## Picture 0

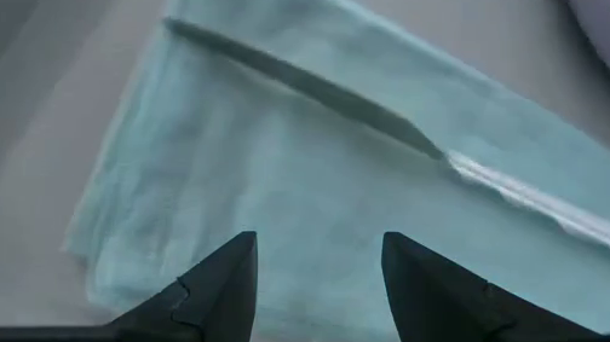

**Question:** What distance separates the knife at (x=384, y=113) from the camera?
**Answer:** About 151 mm.

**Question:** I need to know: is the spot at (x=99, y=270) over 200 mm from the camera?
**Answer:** no

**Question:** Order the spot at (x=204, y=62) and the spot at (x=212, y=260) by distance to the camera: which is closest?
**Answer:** The spot at (x=212, y=260) is the nearer one.

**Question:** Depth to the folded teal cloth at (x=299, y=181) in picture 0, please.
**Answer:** 139 mm.

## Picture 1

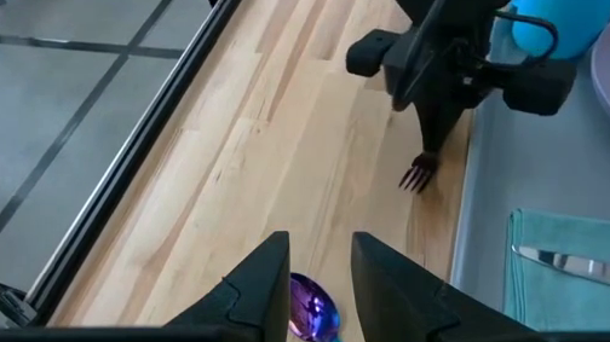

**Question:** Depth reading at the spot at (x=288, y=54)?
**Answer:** Looks like 538 mm.

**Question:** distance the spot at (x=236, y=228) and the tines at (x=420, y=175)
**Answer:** Straight line: 192 mm.

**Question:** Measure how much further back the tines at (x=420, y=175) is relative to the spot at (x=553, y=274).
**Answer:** Estimated 81 mm.

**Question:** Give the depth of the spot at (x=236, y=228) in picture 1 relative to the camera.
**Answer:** Roughly 398 mm from the viewpoint.

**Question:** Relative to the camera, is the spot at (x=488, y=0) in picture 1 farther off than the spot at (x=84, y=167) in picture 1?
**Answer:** no

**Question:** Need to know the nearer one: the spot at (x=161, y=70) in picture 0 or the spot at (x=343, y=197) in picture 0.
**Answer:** The closer one is the spot at (x=161, y=70) in picture 0.

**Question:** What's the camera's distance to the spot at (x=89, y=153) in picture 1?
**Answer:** Roughly 1711 mm.

